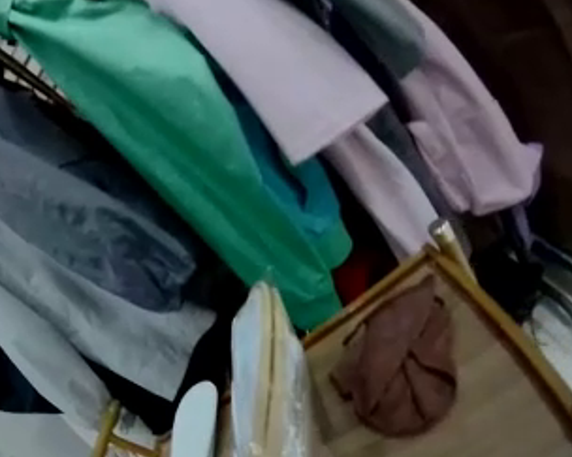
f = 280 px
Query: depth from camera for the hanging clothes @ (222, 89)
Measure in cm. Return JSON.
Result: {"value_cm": 31.4}
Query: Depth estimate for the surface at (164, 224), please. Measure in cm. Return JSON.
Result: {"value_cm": 34.3}
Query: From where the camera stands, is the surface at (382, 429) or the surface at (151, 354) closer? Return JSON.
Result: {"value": "surface at (382, 429)"}
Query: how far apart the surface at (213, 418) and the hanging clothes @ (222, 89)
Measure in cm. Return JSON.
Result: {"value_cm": 46.6}
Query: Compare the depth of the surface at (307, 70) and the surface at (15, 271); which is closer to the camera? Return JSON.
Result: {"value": "surface at (307, 70)"}
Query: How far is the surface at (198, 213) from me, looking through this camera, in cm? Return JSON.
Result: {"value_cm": 37.0}
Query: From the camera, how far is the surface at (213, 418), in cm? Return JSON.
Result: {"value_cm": 37.7}
